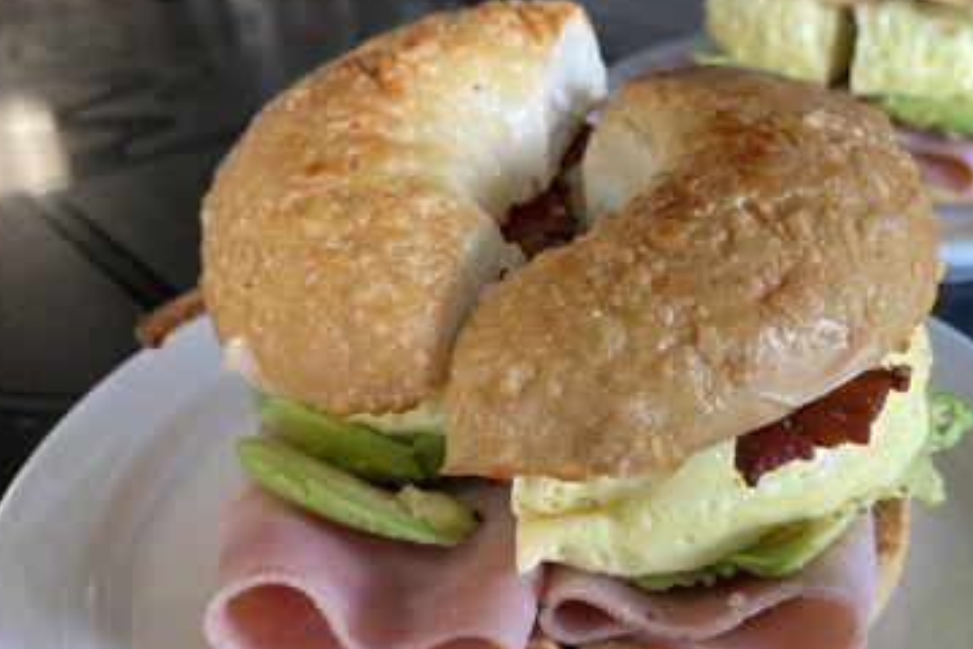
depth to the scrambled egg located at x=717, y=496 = 0.287 metres
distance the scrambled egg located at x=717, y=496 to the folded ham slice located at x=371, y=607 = 0.059 metres
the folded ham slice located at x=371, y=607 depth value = 0.292 metres
